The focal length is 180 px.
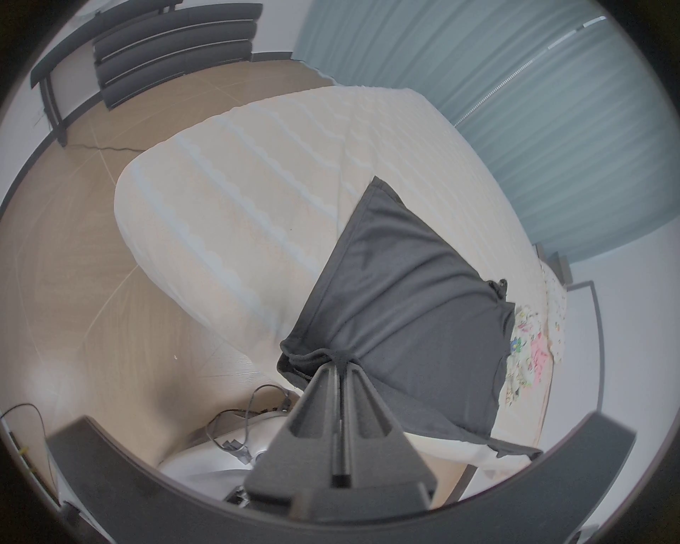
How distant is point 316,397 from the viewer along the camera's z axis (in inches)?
2.58

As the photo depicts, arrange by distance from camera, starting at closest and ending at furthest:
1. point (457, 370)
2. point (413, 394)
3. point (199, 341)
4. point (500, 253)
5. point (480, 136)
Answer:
point (413, 394)
point (457, 370)
point (199, 341)
point (500, 253)
point (480, 136)

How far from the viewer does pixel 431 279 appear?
30.2 cm

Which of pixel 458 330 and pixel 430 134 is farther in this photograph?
pixel 430 134

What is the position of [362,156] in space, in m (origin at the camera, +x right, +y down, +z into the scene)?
(0.046, -0.226, 0.323)

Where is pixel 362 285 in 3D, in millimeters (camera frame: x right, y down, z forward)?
(29, 18, 231)

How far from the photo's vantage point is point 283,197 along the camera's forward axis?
0.755 ft

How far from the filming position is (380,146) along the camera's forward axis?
1.201 feet

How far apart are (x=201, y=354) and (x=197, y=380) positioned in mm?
88

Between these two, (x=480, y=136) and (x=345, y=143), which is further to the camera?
(x=480, y=136)

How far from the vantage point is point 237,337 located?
0.598 ft

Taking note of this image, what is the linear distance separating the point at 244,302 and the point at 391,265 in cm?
19.9

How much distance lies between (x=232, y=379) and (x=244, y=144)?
623mm

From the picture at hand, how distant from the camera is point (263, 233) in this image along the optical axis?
207mm

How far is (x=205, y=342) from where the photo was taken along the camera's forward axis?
18.82 inches

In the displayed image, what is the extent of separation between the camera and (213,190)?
7.46 inches

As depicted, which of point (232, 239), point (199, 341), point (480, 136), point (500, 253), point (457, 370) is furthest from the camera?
point (480, 136)

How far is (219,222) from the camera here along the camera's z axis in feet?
0.610

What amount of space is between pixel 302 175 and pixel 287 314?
0.199 metres

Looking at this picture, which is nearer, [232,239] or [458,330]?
[232,239]

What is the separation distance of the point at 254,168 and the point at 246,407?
66.1cm

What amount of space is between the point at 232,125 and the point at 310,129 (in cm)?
13.8

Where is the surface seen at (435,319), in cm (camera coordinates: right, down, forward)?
(16.2, 8.1, 28.5)
